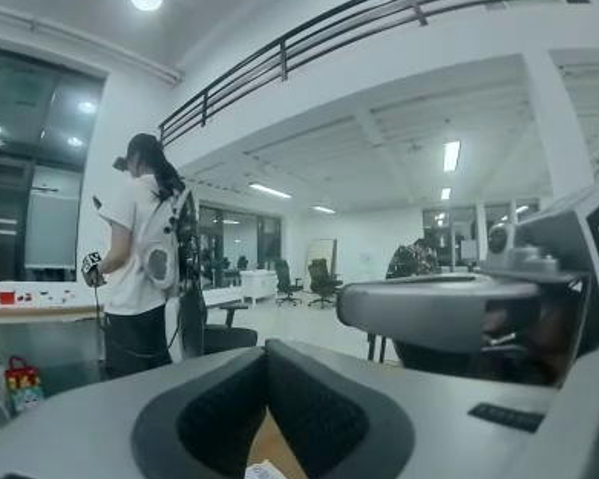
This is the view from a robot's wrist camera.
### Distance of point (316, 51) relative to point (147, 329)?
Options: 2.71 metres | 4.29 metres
2.71 metres

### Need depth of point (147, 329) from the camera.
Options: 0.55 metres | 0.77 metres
0.77 metres

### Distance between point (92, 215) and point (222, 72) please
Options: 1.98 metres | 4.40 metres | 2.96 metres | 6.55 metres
2.96 metres

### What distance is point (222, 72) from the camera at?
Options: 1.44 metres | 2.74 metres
2.74 metres

